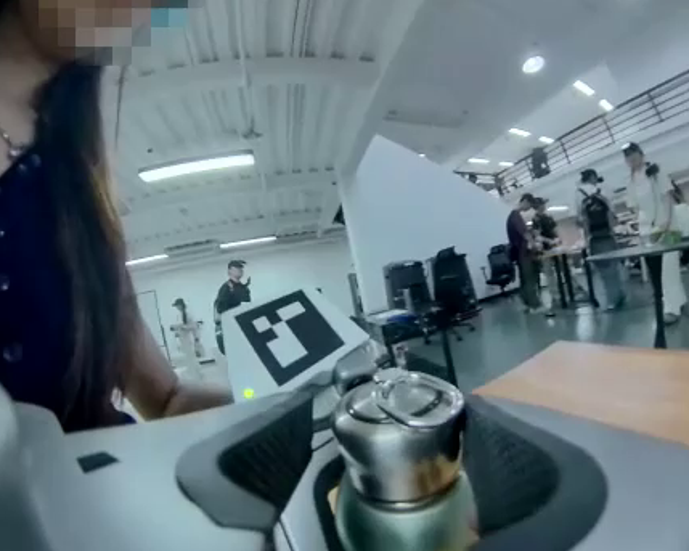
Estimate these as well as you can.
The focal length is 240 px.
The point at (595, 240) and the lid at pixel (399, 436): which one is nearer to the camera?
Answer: The lid at pixel (399, 436)
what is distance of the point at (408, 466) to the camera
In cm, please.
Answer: 7.2 centimetres
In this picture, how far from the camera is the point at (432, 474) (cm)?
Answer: 7.2 centimetres
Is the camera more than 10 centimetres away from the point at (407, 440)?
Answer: No
